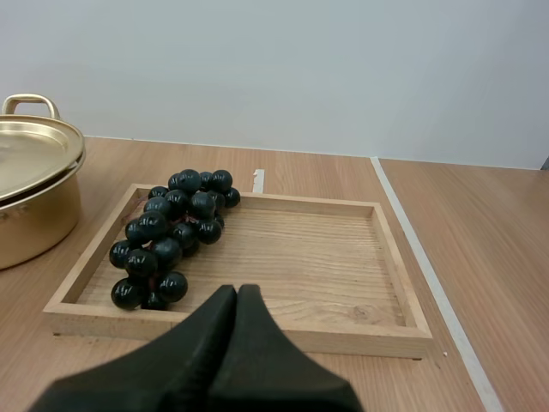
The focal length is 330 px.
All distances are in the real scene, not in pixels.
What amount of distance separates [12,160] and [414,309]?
0.338 m

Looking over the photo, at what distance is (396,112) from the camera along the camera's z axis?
451 mm

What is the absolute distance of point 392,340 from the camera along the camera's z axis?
8.92 inches

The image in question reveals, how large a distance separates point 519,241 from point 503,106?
19.9 centimetres

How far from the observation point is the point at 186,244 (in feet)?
0.852

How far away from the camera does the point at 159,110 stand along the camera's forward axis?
45.4 centimetres

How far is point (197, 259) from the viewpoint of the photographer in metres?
0.287

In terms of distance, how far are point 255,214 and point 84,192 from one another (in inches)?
7.62

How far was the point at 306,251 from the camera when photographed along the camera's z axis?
12.05 inches

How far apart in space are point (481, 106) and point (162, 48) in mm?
424

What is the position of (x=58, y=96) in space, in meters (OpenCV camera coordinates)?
(-0.294, -0.152, 0.444)

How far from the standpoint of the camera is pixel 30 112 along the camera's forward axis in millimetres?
458

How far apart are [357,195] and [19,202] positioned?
1.086 feet

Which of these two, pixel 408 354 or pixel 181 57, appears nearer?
pixel 408 354

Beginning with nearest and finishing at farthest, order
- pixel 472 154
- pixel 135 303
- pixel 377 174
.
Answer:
pixel 135 303 < pixel 377 174 < pixel 472 154

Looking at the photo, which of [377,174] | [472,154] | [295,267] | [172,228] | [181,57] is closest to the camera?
[172,228]

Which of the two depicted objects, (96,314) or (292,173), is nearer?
(96,314)

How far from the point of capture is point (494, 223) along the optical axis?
1.246 feet

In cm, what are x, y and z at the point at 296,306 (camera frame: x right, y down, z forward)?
(1.5, 7.5, 25.6)

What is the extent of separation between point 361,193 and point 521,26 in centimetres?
26.9

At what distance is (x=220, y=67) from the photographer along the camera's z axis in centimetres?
41.9

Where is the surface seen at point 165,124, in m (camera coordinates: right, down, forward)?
(-0.155, -0.120, 0.465)

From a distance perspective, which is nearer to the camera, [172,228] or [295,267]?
[172,228]
